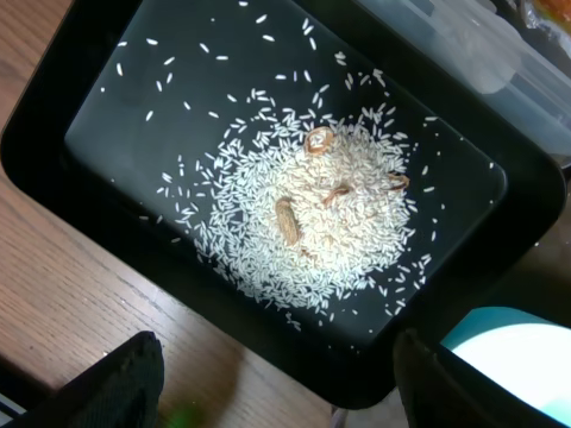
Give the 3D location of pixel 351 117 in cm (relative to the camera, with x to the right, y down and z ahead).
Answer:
(4.0, -5.9, 23.5)

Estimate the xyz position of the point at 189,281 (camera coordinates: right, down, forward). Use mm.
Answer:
(-62, 43, 247)

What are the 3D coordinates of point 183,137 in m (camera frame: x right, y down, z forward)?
(-0.064, -0.048, 0.242)

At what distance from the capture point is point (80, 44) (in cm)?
20.9

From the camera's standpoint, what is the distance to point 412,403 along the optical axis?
0.291 feet

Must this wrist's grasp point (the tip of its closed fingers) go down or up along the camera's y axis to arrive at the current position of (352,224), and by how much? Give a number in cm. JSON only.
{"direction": "up", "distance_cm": 2.8}

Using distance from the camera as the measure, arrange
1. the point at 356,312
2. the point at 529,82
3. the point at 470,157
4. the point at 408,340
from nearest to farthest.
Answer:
1. the point at 408,340
2. the point at 529,82
3. the point at 470,157
4. the point at 356,312

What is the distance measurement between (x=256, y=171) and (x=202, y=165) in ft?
0.114

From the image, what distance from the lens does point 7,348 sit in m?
0.285

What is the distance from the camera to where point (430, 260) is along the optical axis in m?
0.255

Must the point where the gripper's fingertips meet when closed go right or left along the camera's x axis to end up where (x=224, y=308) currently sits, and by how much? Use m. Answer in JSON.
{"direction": "left", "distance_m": 0.036}

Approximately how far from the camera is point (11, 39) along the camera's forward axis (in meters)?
0.235

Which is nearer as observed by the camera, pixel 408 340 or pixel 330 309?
pixel 408 340

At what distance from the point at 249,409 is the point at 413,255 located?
0.168 m

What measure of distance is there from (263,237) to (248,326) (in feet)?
0.190

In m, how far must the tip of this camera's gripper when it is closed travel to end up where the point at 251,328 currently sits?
0.157

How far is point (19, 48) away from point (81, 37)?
64 mm

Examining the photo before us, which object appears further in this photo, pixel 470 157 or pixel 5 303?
pixel 5 303

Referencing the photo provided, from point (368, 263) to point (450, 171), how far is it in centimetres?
7.7

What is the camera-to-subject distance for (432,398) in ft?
0.256

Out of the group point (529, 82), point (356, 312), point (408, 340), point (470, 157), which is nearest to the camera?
point (408, 340)

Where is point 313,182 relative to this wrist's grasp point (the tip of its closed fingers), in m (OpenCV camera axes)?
(0.020, -0.053, 0.143)

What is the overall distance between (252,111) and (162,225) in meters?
0.096

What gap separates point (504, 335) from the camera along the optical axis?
8.49 inches

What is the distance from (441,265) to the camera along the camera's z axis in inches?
10.02

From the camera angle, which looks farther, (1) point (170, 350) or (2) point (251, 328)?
(1) point (170, 350)

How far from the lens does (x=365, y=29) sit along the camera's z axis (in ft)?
0.674
